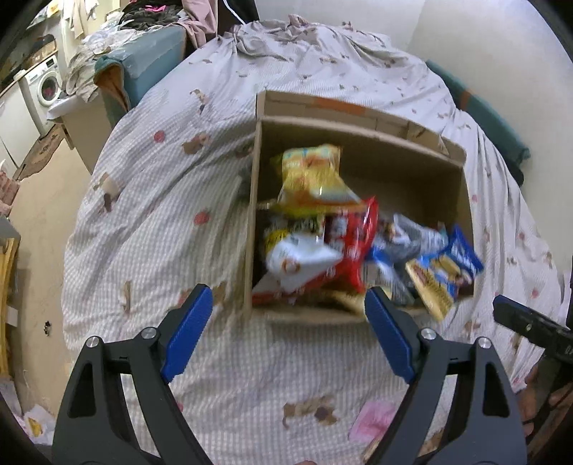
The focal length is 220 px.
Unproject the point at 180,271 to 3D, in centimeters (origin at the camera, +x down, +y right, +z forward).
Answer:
(5.2, -13.2, 24.6)

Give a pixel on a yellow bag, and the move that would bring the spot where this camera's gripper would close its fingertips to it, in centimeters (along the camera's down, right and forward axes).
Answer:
[312,179], offset (-7.7, 2.1, 5.1)

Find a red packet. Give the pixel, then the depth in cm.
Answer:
[355,236], 21.2 cm

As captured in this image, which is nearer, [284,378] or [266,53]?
[284,378]

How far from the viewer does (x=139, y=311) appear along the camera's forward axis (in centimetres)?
21.1

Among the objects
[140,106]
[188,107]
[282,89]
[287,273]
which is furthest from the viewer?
[282,89]

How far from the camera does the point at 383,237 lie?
9.41 inches

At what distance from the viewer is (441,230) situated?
0.260 m

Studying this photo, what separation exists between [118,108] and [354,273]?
0.468 meters

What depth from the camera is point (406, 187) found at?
32.1cm

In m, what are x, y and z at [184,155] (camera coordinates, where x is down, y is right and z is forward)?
(-0.119, -0.164, 0.311)

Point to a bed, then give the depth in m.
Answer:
[150,215], 0.266 m

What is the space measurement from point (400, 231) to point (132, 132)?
43.4cm

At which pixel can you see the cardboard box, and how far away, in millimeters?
(358, 168), 283 millimeters

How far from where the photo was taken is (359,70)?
2.304 feet

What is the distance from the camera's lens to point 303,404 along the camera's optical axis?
190 millimetres

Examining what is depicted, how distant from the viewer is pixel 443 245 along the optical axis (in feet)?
0.784

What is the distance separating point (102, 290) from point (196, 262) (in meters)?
0.148

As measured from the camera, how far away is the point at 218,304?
0.229 meters

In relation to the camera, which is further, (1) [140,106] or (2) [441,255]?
(1) [140,106]

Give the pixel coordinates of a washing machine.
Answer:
(47, 84)

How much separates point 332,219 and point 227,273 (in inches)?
5.43

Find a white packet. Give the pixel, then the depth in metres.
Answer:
[297,258], 0.173 metres
